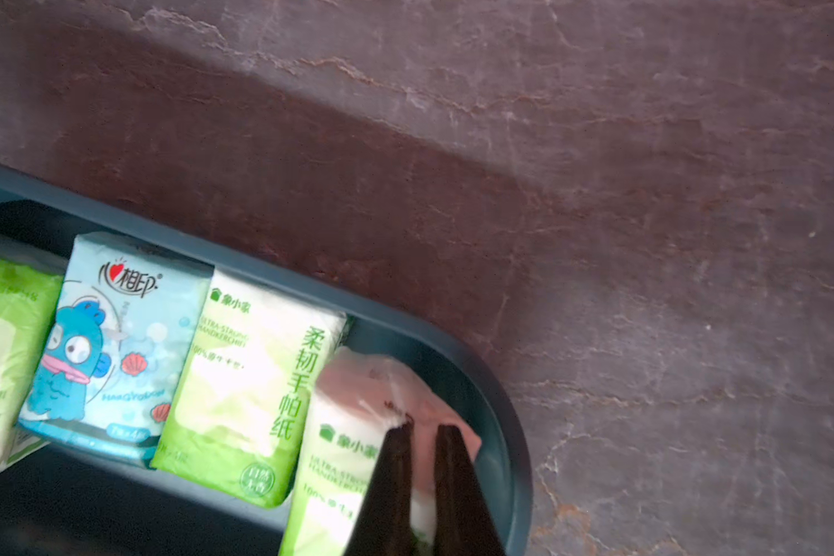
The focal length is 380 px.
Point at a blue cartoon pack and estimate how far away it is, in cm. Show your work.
Location: (132, 295)
Endpoints: (52, 327), (181, 368)
Size in pixels = sqrt((181 - 52)**2 + (368 - 327)**2) = 135 px
Real size ~ 4.9 cm
Depth = focal length * real size / size in pixels = 380 * 4.9 / 135 = 13.8 cm
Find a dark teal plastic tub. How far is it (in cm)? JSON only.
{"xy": [72, 509], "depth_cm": 16.7}
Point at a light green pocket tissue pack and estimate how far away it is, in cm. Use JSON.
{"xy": [266, 339], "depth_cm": 14.0}
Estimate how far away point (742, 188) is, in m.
0.17
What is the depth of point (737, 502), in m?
0.17
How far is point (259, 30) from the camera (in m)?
0.17
